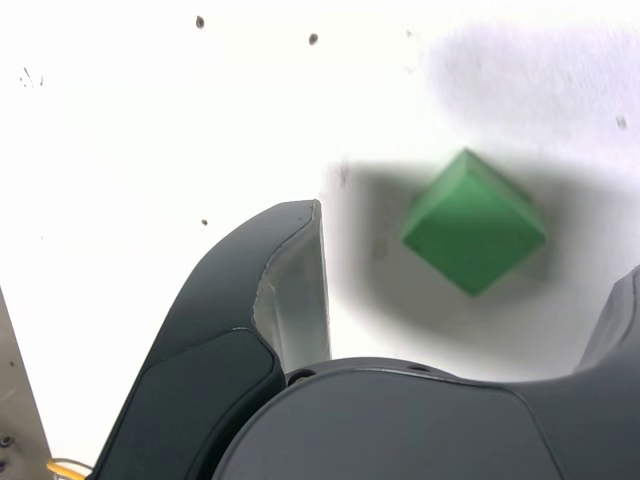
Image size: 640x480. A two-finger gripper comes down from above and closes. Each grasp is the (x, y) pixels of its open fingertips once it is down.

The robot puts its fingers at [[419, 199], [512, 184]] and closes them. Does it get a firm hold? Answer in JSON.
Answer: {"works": false, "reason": "too_narrow"}

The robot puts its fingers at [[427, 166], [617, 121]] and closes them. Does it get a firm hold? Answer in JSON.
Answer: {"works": false, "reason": "slips"}

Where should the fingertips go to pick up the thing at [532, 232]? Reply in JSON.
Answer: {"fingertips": [[434, 271], [511, 144]]}

